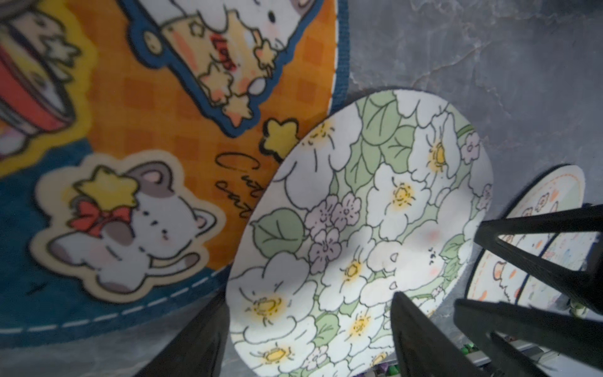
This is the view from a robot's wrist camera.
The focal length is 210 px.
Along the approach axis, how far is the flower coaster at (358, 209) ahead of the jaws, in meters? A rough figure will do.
0.03 m
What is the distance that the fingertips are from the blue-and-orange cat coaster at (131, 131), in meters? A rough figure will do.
0.09 m
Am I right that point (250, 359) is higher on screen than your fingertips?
no
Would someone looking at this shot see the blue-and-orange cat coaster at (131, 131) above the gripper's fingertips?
yes
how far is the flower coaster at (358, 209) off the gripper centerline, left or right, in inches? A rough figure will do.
1 in to the right
